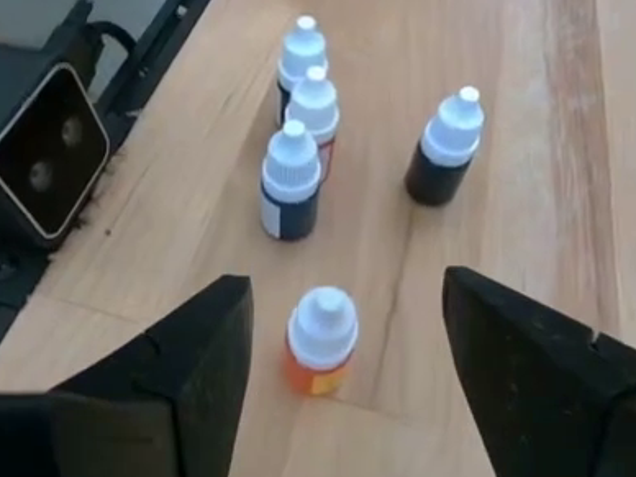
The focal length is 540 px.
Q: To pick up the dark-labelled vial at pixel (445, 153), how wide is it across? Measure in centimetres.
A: Best guess: 1.7 cm.
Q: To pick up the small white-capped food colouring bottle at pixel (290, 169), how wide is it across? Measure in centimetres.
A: Best guess: 1.7 cm.
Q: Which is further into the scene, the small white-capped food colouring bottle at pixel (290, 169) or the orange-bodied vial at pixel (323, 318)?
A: My answer is the small white-capped food colouring bottle.
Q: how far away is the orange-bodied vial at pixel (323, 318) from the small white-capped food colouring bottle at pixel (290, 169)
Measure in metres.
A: I get 0.049 m.
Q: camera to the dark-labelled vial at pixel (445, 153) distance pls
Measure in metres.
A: 0.172 m from the camera.
